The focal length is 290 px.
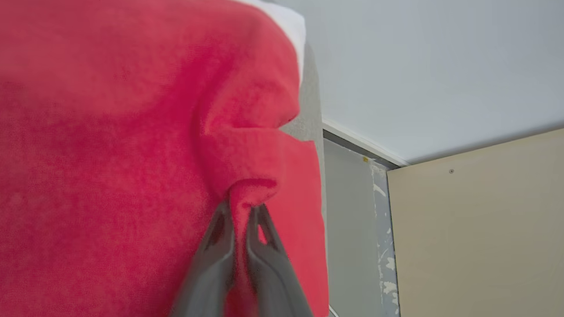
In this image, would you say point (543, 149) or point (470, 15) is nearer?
point (470, 15)

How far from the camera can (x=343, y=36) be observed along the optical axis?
0.56 m

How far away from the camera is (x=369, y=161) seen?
1.05m

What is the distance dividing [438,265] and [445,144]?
0.39 metres

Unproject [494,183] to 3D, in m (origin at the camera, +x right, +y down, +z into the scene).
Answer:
(0.611, 0.075, 0.871)

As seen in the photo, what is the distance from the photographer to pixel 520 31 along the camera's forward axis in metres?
0.56

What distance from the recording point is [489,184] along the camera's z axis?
2.878 ft

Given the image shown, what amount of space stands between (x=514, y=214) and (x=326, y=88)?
25.22 inches

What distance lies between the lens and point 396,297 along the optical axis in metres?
0.98

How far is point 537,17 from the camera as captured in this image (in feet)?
1.74

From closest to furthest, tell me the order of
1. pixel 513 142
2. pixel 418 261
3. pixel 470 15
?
pixel 470 15 → pixel 513 142 → pixel 418 261

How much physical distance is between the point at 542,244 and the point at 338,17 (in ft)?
2.58

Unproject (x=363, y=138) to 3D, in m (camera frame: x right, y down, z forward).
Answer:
(0.243, -0.056, 0.901)

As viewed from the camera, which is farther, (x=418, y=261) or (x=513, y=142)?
(x=418, y=261)

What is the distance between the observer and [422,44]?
22.90 inches

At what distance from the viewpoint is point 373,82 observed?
67.2 cm

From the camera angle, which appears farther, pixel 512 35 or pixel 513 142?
pixel 513 142

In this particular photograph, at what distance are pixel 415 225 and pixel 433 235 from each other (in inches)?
2.53

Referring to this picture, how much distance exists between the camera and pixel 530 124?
0.84 meters

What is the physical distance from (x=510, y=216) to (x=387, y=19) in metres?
0.67

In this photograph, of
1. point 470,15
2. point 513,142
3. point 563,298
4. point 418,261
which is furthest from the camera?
point 418,261

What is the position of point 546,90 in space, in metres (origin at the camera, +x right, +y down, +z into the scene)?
(0.593, -0.150, 0.702)

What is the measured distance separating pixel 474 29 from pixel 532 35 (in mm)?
109
